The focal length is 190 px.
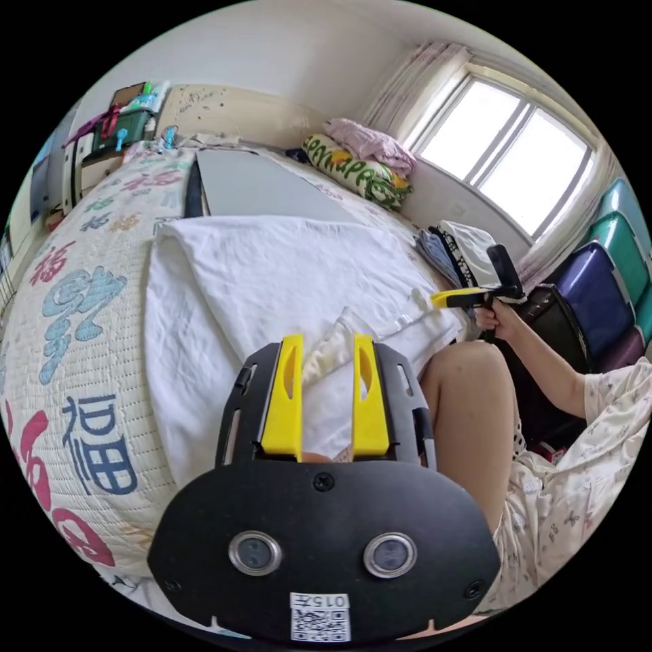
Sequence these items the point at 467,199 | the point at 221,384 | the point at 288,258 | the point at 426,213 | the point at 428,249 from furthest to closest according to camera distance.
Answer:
the point at 426,213, the point at 467,199, the point at 428,249, the point at 288,258, the point at 221,384

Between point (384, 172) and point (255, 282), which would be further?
point (384, 172)

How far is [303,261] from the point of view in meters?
0.404

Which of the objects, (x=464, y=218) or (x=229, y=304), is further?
(x=464, y=218)

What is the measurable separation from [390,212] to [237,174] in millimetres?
1933

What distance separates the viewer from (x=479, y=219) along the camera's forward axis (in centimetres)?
158.8

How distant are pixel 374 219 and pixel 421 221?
59.10 inches

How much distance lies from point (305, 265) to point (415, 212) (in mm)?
2656

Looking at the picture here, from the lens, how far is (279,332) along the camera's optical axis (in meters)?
0.292

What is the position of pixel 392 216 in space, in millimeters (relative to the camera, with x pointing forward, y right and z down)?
(1830, 719, -1309)

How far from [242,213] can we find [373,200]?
2076 mm

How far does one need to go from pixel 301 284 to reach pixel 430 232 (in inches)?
48.18

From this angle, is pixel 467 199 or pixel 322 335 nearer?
pixel 322 335

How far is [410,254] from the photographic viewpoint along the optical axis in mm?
1050

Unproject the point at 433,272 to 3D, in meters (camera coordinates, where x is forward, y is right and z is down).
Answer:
(1.052, 0.660, -0.386)

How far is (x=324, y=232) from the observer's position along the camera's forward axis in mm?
534

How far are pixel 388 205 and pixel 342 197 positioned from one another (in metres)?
1.245

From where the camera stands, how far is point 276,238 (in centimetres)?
41.2

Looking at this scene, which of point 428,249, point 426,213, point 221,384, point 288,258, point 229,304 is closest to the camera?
point 221,384

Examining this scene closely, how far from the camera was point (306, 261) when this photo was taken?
409 millimetres

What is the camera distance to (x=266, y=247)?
1.263ft

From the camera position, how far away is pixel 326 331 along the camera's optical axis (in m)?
0.316

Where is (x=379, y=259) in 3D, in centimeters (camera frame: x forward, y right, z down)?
(59.7, 17.2, -25.0)
